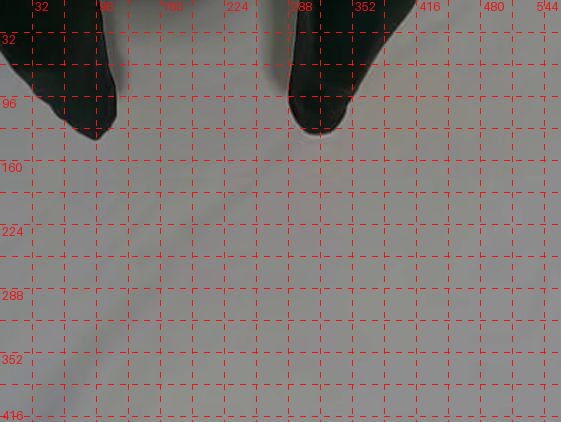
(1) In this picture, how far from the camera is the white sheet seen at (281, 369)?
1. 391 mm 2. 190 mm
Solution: 2
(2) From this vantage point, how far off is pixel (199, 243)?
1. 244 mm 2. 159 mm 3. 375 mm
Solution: 2
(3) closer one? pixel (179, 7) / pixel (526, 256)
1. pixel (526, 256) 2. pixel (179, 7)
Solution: 2
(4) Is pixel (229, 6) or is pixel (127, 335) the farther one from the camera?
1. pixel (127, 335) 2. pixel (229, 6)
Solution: 1
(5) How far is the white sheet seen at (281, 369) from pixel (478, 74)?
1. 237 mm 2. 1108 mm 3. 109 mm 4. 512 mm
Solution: 3
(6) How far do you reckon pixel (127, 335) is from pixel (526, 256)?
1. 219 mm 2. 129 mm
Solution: 2
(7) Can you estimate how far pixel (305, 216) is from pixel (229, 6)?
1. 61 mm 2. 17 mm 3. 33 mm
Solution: 1
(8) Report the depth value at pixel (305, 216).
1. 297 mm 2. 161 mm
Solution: 2
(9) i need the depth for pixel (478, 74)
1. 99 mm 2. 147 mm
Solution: 2
